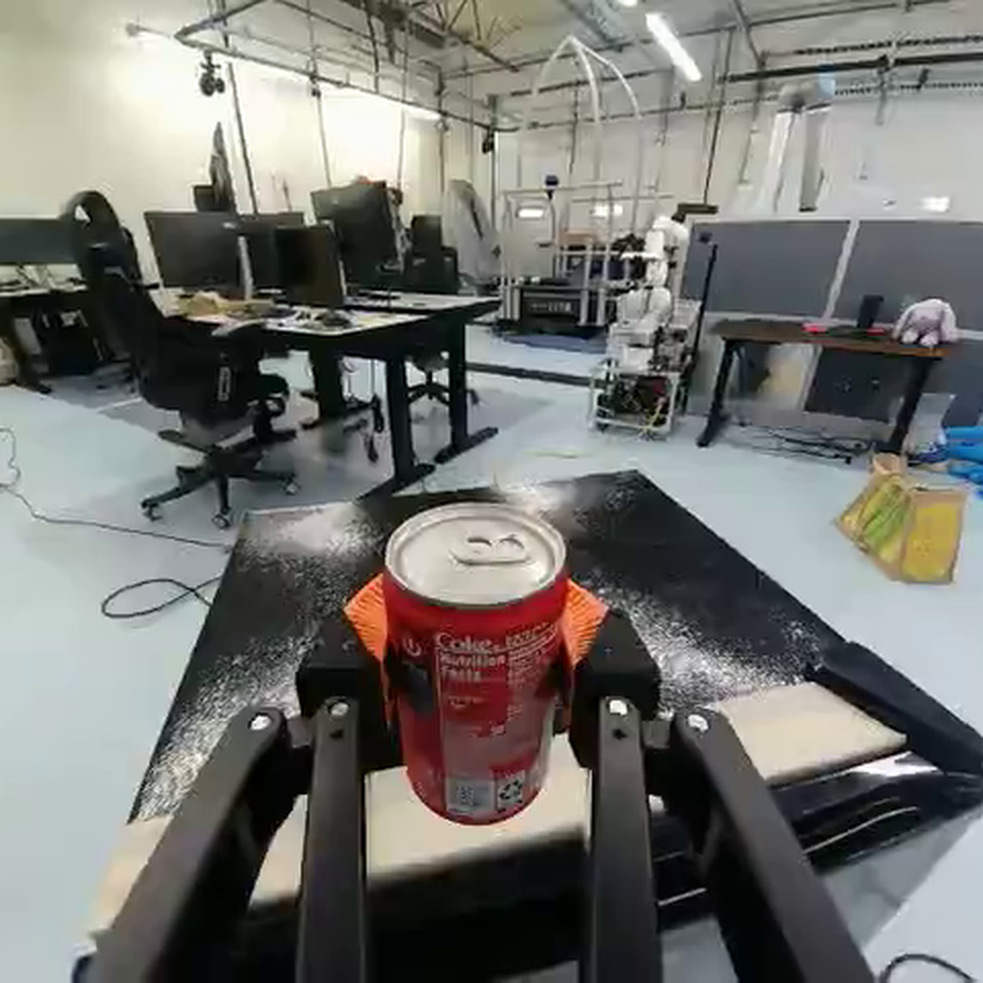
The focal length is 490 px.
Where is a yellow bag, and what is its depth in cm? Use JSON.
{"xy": [904, 523], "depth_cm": 171.2}
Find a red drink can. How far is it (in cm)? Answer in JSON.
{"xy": [472, 572], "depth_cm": 14.6}
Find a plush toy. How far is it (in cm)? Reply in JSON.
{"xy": [928, 322], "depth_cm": 226.7}
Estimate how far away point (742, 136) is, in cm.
577.3
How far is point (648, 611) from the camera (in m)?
0.390
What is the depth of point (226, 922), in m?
0.097
